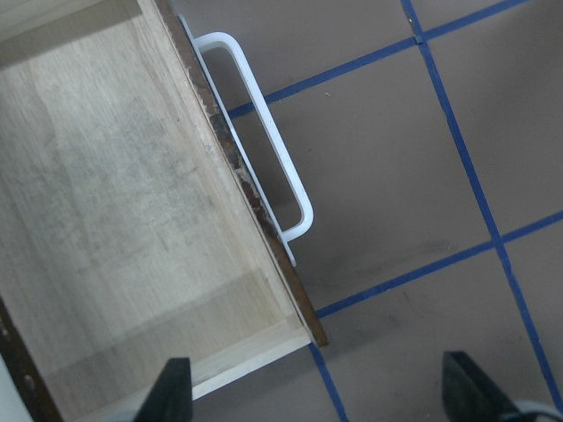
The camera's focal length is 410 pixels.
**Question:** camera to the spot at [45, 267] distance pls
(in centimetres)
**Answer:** 34.5 centimetres.

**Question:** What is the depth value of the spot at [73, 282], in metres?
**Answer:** Roughly 0.347 metres.

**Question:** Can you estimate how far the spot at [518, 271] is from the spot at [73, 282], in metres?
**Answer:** It's about 0.463 metres.

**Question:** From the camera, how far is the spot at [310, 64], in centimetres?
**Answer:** Roughly 45.1 centimetres.

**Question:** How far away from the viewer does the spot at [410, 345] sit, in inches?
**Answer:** 18.7 inches, roughly.

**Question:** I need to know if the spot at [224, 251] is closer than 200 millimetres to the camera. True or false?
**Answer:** False.

